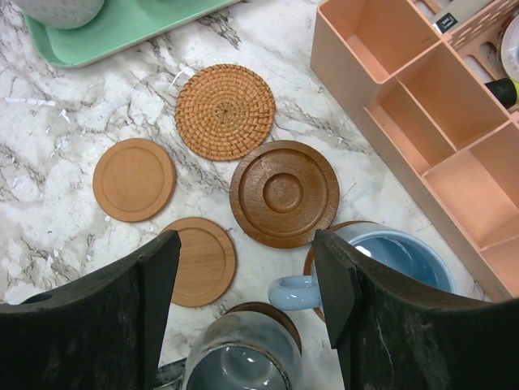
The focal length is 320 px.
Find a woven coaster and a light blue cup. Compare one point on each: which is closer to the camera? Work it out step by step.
Woven coaster: at (225, 106), depth ≈ 33.9 cm
Light blue cup: at (397, 249), depth ≈ 29.3 cm
Comparison: 29.3 < 33.9
Answer: light blue cup
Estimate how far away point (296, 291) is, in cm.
23.9
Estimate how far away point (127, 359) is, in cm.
8.9
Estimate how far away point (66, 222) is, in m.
0.343
